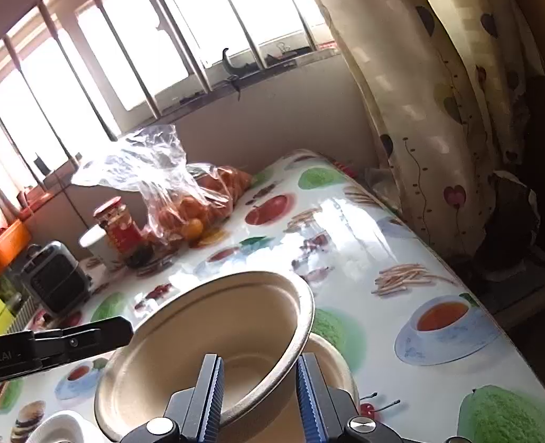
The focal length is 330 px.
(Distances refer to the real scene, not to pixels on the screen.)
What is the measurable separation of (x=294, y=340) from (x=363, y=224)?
30.3 centimetres

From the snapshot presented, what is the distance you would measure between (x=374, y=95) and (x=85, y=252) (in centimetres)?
86.0

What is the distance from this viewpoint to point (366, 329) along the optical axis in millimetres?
270

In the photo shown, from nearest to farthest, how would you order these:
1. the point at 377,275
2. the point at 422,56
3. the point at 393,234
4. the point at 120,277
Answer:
1. the point at 377,275
2. the point at 393,234
3. the point at 422,56
4. the point at 120,277

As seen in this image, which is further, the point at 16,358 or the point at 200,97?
the point at 200,97

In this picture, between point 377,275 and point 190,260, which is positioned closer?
point 377,275

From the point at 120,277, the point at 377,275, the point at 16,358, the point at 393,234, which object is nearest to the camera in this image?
the point at 16,358

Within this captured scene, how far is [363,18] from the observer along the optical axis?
46.2cm

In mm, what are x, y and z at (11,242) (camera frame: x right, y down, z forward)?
(-739, 23, 709)

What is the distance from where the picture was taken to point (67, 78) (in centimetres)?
68.8

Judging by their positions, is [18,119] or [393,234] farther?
[18,119]

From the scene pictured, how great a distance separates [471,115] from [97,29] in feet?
3.006

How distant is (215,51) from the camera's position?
781mm

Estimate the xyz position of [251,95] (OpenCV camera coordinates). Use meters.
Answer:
(-0.046, -0.307, 0.748)

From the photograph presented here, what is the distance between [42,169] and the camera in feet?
2.576

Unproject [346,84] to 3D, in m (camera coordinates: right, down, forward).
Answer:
(0.184, -0.347, 0.752)

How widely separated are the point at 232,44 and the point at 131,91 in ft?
0.978

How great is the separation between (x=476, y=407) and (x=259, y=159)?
717 mm

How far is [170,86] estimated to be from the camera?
787 mm

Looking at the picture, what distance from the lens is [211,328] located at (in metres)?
0.198

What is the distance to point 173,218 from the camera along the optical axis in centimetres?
57.6

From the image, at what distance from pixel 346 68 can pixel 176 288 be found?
64.7 cm

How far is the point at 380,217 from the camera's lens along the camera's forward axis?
1.334ft
